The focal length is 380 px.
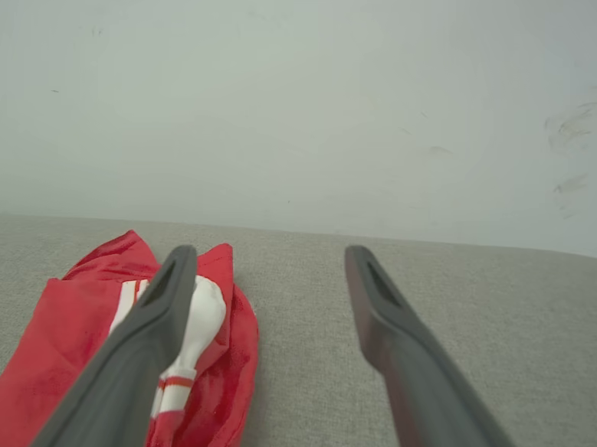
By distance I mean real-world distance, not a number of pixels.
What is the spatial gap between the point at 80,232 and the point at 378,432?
0.426m

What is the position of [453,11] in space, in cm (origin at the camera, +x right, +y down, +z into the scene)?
(21.1, -29.2, 53.3)

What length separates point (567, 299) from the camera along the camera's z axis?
364 millimetres

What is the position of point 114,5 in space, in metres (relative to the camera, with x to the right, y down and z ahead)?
(-0.290, -0.346, 0.573)

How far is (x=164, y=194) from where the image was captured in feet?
2.288

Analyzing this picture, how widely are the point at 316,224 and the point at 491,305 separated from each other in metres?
0.376

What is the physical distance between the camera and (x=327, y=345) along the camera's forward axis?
28.6 cm

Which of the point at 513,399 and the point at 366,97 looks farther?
the point at 366,97

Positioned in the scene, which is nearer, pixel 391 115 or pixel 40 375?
pixel 40 375

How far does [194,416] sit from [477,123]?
0.578 metres

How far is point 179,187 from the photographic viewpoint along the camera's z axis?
0.688 metres

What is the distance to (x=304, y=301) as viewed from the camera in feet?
1.096

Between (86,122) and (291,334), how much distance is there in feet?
1.942

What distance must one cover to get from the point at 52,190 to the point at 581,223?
966mm

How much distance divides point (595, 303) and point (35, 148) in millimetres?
883

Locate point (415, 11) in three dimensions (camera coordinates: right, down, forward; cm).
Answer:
(16.2, -29.4, 53.8)

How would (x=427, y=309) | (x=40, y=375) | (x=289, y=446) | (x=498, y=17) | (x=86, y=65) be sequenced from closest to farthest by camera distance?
1. (x=40, y=375)
2. (x=289, y=446)
3. (x=427, y=309)
4. (x=498, y=17)
5. (x=86, y=65)

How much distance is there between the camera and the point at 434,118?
23.34 inches

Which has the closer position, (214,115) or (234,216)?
(214,115)

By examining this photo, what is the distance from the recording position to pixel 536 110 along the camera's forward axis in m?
0.572

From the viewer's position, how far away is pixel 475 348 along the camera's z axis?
0.294 meters

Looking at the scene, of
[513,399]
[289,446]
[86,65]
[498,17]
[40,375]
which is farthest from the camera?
[86,65]

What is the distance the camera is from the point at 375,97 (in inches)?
23.21
